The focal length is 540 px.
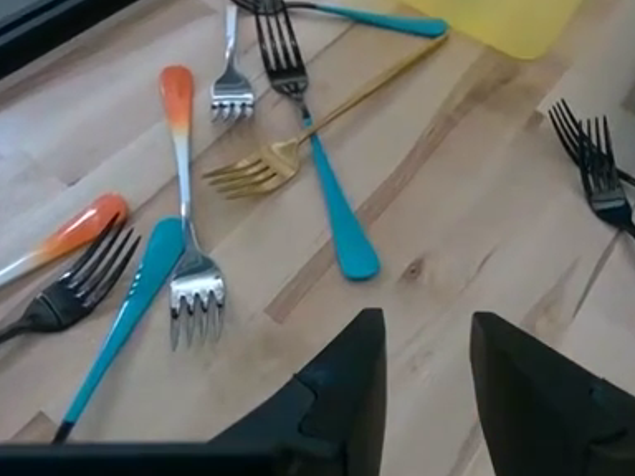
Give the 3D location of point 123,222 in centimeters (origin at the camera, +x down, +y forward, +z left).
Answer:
(-0.8, 30.0, 10.2)

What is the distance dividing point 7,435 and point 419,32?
340 millimetres

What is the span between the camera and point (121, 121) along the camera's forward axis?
0.34 metres

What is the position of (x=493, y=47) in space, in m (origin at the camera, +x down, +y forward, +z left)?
(-0.140, 0.378, -0.129)

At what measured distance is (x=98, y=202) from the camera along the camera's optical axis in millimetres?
305

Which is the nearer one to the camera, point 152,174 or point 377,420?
point 377,420

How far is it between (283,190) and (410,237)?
3.06 inches

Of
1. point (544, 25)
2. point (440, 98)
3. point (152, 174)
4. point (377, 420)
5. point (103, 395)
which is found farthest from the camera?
point (544, 25)

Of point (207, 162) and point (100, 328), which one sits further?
point (207, 162)

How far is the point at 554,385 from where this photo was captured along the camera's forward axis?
0.226 feet

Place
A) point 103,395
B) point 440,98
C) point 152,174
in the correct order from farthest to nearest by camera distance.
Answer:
point 440,98, point 152,174, point 103,395

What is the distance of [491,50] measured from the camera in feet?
1.23

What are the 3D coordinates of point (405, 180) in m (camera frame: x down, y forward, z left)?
(-0.034, 0.317, -0.053)

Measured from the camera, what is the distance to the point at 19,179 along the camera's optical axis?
316mm

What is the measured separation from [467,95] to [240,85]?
0.15 metres

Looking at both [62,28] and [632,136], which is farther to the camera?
[62,28]

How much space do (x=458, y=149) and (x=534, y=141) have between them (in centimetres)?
5.3

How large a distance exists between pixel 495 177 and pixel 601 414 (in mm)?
275

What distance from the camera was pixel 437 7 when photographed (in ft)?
1.28

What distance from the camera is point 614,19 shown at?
1.308 ft

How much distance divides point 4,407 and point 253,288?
0.394ft

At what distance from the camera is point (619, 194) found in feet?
1.00

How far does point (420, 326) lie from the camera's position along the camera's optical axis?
27.1 centimetres
